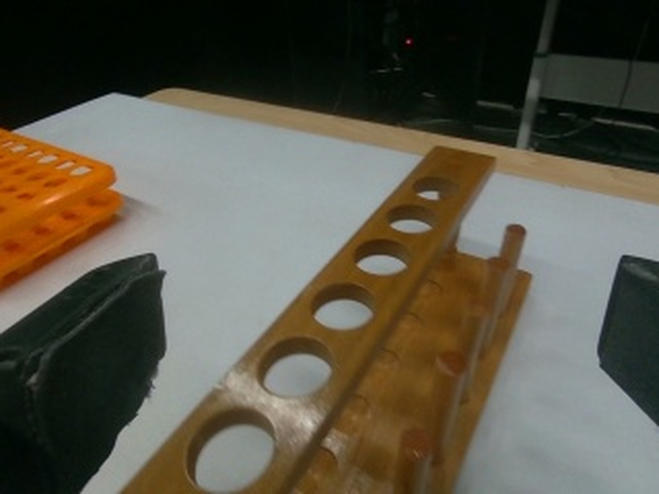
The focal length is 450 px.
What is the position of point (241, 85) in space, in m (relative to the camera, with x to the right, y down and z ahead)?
(-0.312, -0.577, 1.596)

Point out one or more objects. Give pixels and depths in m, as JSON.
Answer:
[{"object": "orange rack", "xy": [5, 196], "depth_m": 0.318}]

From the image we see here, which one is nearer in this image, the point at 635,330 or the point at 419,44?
the point at 635,330

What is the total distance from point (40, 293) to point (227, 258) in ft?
0.41

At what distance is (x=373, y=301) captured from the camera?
0.520 ft

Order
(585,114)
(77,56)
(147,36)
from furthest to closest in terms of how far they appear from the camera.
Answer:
(585,114)
(147,36)
(77,56)

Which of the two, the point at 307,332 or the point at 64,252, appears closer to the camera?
the point at 307,332

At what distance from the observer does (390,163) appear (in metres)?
0.42

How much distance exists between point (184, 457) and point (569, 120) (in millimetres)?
2167

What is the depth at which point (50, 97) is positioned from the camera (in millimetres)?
1132

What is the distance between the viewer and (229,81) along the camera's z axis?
1.60 m

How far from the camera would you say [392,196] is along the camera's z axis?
21.1 centimetres

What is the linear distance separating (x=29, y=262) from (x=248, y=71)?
54.51 inches

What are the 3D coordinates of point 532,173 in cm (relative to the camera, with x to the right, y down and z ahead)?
(19.5, -7.1, 42.8)

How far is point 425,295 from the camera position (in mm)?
256

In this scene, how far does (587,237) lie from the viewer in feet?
1.02

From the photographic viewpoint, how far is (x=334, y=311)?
272 millimetres

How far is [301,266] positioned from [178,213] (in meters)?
0.13
